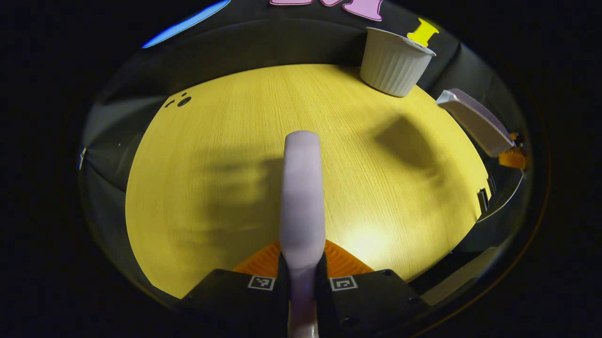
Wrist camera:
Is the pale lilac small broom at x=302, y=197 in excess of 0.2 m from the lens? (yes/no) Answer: no
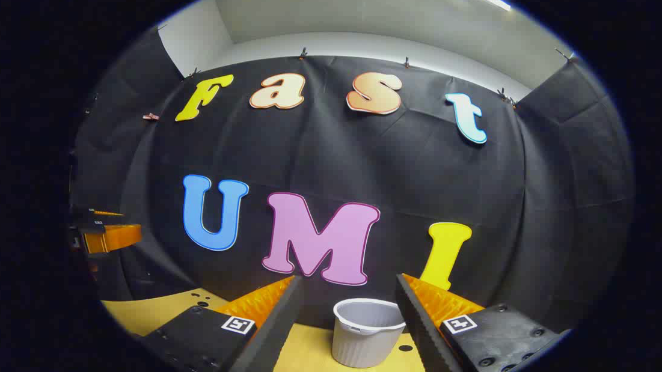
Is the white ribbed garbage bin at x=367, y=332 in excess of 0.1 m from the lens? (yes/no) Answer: yes
